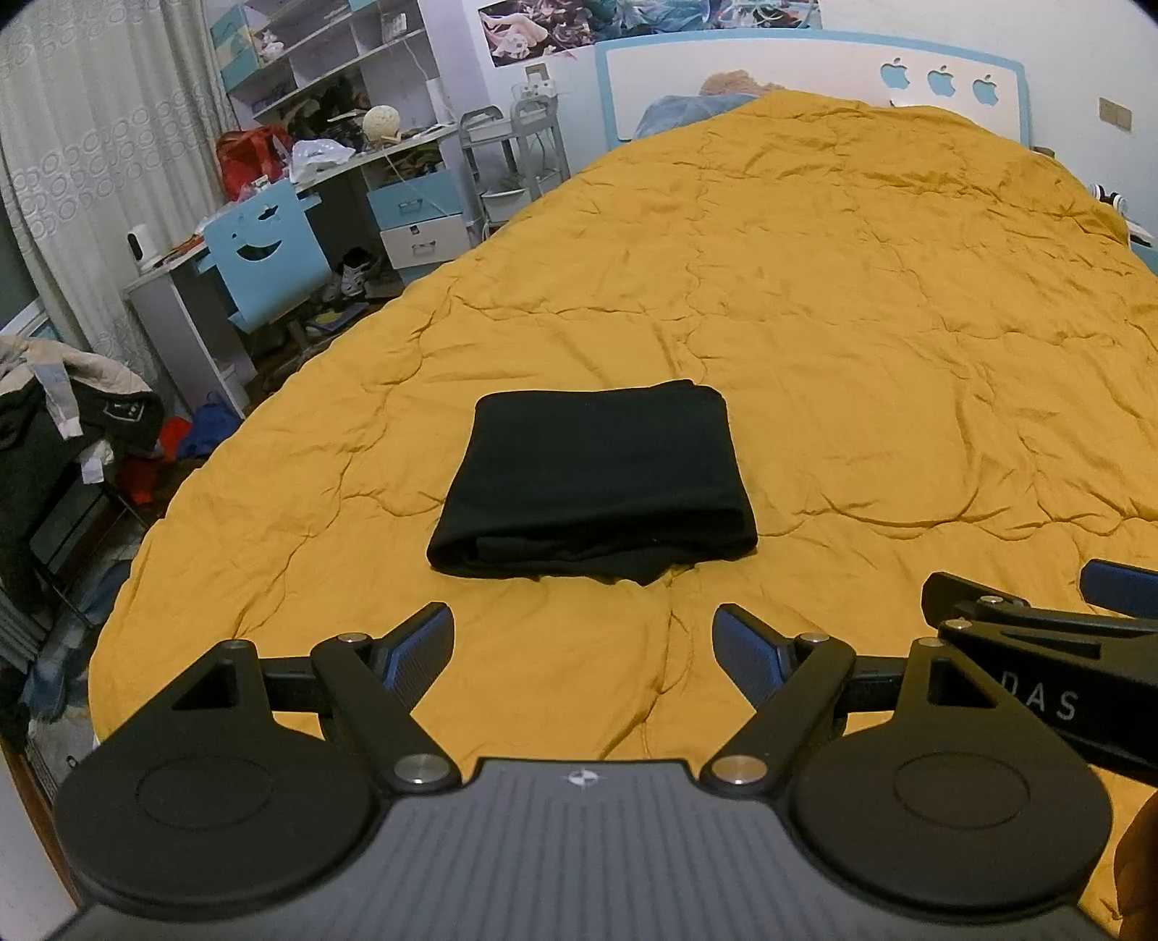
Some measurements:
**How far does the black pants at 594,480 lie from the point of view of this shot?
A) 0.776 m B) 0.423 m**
B)

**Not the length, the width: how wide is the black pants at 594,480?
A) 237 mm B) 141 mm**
A)

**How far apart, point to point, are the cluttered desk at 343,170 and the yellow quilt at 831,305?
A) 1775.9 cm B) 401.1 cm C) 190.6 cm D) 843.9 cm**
C)

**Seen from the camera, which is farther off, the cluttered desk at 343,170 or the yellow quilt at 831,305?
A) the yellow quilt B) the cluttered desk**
B)

